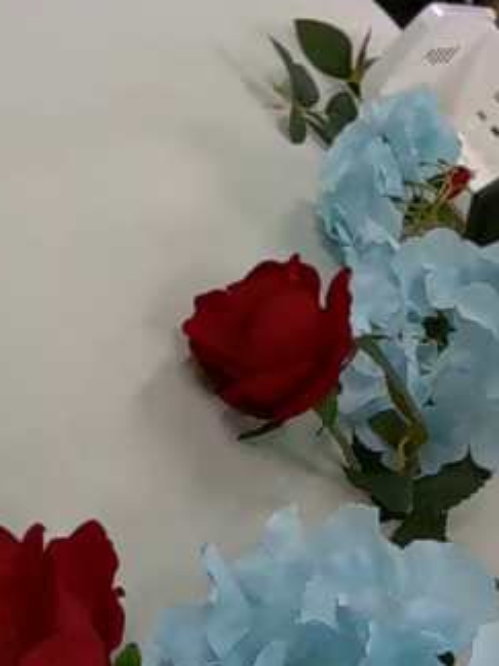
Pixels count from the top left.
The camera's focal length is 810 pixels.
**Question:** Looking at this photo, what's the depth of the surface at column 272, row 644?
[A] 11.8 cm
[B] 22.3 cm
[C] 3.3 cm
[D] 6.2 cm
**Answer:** [B] 22.3 cm

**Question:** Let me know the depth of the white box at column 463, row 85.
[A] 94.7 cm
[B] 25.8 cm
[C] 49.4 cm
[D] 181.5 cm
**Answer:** [A] 94.7 cm

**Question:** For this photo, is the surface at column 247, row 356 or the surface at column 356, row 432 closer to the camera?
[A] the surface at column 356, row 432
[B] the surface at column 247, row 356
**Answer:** [B] the surface at column 247, row 356

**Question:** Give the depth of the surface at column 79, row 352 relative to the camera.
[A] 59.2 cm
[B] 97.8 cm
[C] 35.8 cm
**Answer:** [C] 35.8 cm

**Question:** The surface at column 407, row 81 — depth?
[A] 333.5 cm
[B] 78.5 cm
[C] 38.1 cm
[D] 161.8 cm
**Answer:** [B] 78.5 cm

